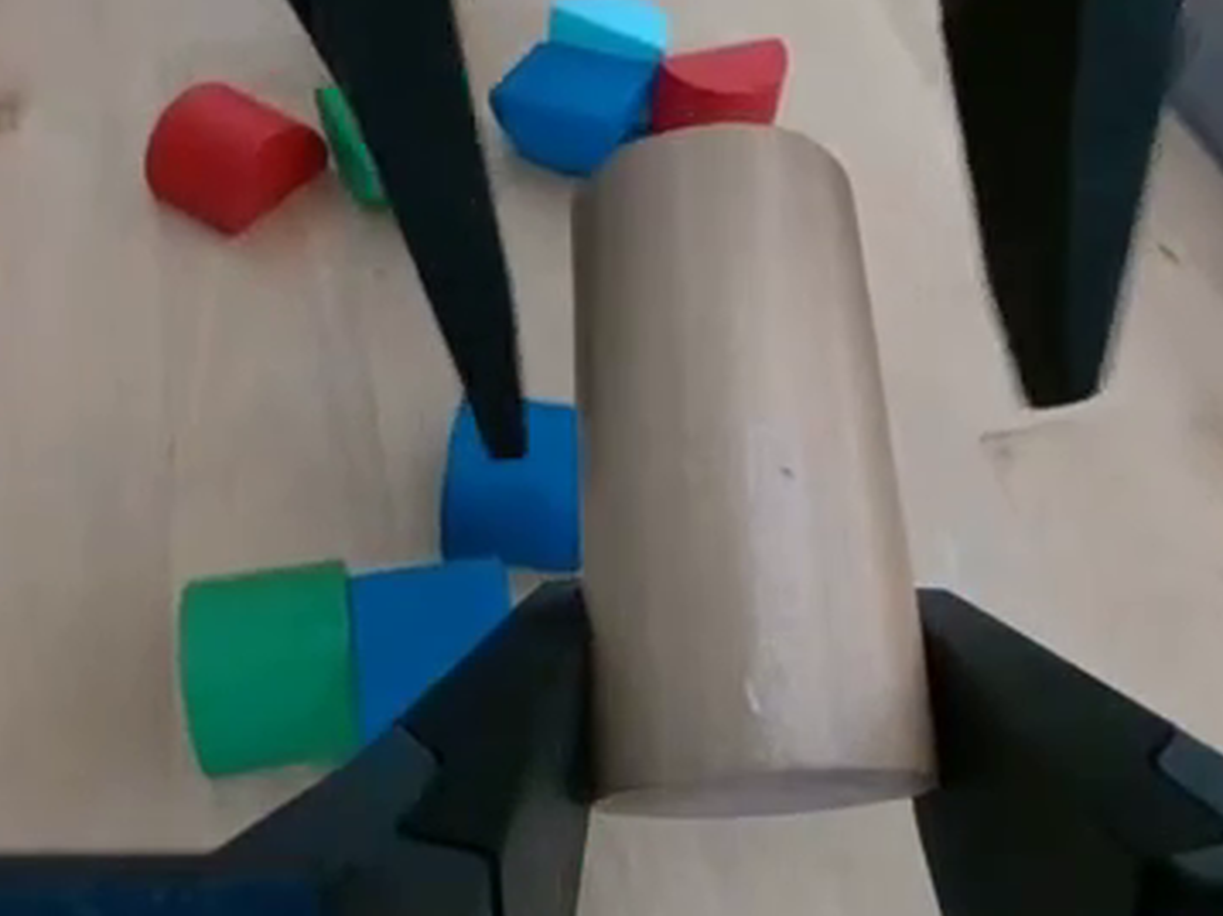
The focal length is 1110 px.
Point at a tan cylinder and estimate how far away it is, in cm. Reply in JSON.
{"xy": [749, 565], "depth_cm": 8.8}
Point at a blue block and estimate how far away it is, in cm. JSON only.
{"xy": [507, 497], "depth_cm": 22.7}
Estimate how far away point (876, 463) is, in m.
0.097
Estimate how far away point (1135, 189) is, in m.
0.108
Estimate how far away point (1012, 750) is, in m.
0.076
